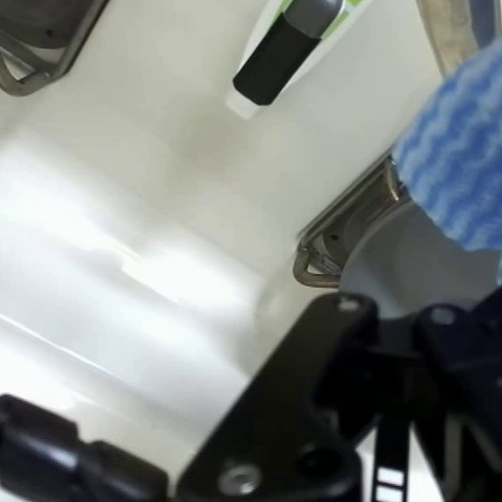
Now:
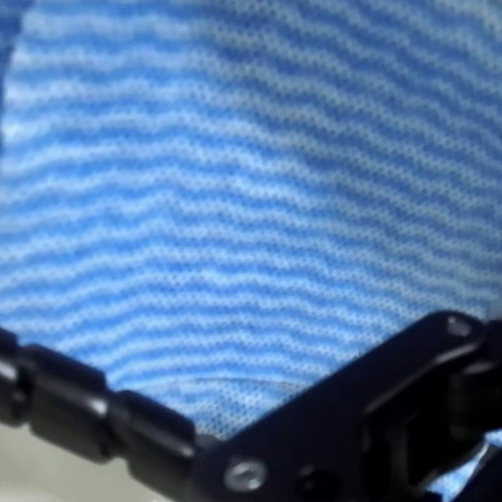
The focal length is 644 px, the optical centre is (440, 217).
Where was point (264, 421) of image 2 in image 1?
on the gripper
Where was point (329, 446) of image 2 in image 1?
on the gripper
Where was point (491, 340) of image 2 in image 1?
on the gripper
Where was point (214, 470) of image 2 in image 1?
on the gripper
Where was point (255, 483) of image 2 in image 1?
on the gripper
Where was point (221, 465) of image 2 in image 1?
on the gripper
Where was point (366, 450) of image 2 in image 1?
on the gripper
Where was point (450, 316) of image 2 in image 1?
on the gripper
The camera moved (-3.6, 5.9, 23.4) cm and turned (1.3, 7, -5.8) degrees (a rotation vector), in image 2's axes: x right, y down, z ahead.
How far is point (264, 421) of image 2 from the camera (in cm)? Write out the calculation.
Same point in image 1: it moves with the camera, so can't triangulate
Estimated depth ~ 9.5 cm
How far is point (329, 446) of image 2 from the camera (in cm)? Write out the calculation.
Same point in image 1: it moves with the camera, so can't triangulate
Estimated depth ~ 9.0 cm
